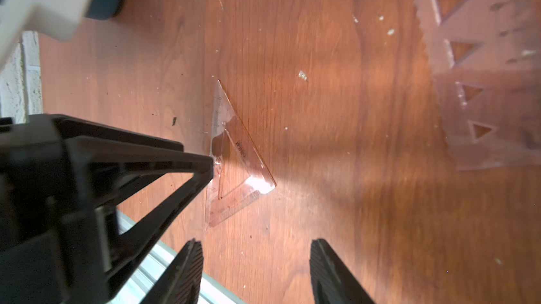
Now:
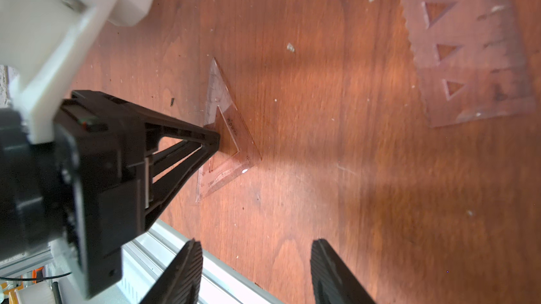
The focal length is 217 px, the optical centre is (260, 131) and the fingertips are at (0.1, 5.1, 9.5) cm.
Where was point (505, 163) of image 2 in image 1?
[537, 214]
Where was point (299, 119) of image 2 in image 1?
[311, 149]
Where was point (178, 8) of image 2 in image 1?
[180, 25]
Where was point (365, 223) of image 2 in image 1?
[384, 263]
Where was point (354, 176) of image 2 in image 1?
[371, 213]
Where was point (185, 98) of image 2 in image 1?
[188, 119]
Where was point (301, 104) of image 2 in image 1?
[314, 134]
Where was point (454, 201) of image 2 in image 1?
[481, 248]
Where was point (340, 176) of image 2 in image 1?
[357, 212]
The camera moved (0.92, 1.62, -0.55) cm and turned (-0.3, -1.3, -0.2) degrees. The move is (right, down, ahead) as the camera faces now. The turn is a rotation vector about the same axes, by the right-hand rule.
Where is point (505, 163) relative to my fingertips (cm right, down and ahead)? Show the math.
In image 1: (537, 214)
Lens distortion: small
With the camera's turn undone = (537, 214) rotated by (0.3, 1.3, 0.2) degrees = (549, 216)
Parallax in y = 216 - 163 = 53 px
Pixels from centre = 216 - 131 = 85 px
Depth = (focal length * move down - pixels from centre * move ahead) / parallax = (217 * 1.62 - 85 * (-0.55)) / 53 = (351.54 - (-46.75)) / 53 = 398.29 / 53 = 7.5 cm
Right of the camera = (x - centre x) * depth / focal length = (505 - 260) * 7.5 / 217 = 8.5 cm
Down from the camera = (y - centre y) * depth / focal length = (163 - 131) * 7.5 / 217 = 1.1 cm
Offset = (right, down, depth) - fingertips = (8.5, 1.1, 7.5) - (0.1, 5.1, 9.5) = (8.4, -4.0, -2.0) cm
Between the fingers? no
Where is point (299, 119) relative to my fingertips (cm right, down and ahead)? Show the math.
In image 1: (311, 149)
Lens distortion: small
With the camera's turn undone = (311, 149) rotated by (0.3, 1.3, 0.2) degrees = (316, 148)
Parallax in y = 148 - 119 = 29 px
Pixels from centre = 148 - 131 = 17 px
Depth = (focal length * move down - pixels from centre * move ahead) / parallax = (217 * 1.62 - 17 * (-0.55)) / 29 = (351.54 - (-9.35)) / 29 = 360.89 / 29 = 12.4 cm
Right of the camera = (x - centre x) * depth / focal length = (299 - 260) * 12.4 / 217 = 2.2 cm
Down from the camera = (y - centre y) * depth / focal length = (119 - 131) * 12.4 / 217 = -0.7 cm
Offset = (right, down, depth) - fingertips = (2.2, -0.7, 12.4) - (0.1, 5.1, 9.5) = (2.1, -5.8, 2.9) cm
Between the fingers? no
